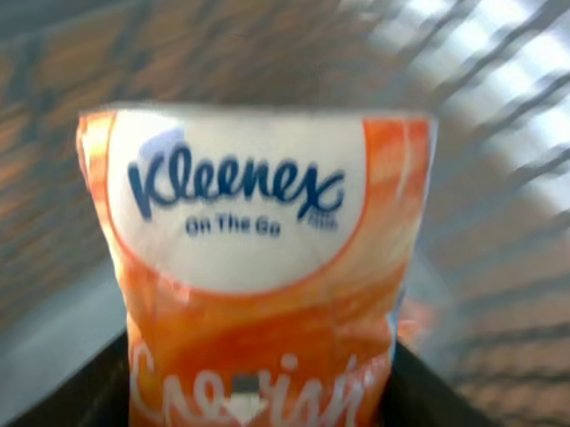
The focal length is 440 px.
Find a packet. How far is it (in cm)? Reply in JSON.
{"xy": [258, 204], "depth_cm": 6.3}
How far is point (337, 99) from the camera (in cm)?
31.1
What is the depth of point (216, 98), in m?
0.231
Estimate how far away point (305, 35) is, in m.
0.248
